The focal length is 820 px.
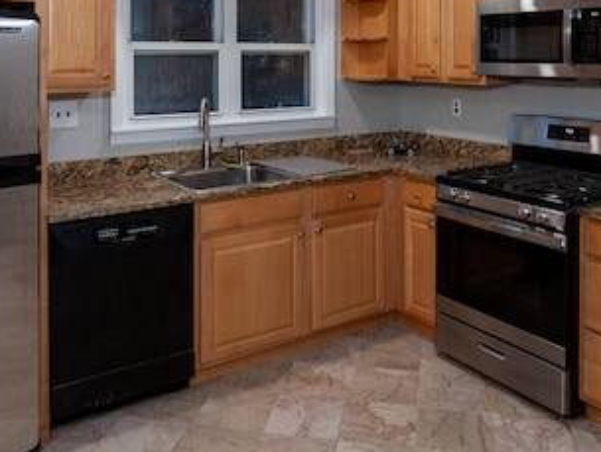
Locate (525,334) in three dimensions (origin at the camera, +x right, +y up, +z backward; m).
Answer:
(0.95, -0.46, -3.44)

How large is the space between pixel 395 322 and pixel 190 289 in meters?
1.40

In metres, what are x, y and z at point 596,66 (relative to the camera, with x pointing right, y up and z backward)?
(1.24, 0.67, -3.40)

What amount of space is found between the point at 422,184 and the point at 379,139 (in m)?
0.91

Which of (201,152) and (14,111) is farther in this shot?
(201,152)

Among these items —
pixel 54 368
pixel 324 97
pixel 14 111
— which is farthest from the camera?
pixel 324 97

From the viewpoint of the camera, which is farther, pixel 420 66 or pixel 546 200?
pixel 420 66

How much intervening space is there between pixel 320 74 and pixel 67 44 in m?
1.75

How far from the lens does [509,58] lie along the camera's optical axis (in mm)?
3815

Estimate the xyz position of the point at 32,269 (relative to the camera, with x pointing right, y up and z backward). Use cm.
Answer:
(-91, -15, -284)

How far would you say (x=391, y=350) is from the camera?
4.18m

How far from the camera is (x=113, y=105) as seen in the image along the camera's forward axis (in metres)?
3.98

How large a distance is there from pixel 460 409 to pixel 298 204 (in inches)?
48.2

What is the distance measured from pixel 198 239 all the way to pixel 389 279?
1.23m

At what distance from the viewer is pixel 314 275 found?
4083 millimetres

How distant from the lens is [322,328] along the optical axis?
418 cm

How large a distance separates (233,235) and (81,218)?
75 cm

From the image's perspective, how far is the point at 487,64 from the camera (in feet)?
12.9

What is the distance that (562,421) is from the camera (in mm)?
3294

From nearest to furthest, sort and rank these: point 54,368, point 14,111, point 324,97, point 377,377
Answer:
point 14,111
point 54,368
point 377,377
point 324,97

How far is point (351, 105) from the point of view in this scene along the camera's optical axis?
491cm

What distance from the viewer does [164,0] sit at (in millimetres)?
4186

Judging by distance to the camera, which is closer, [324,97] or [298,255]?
[298,255]
